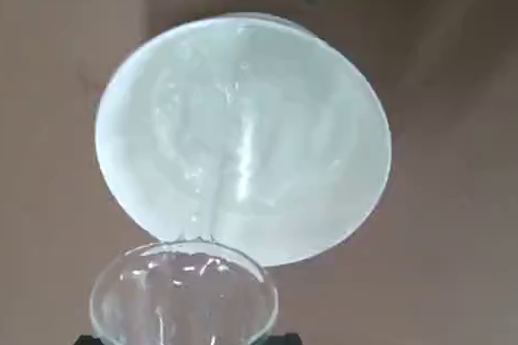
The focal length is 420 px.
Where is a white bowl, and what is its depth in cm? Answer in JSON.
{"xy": [243, 135], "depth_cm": 19.7}
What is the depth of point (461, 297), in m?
0.268
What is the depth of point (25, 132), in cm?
23.5
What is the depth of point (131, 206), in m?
0.198
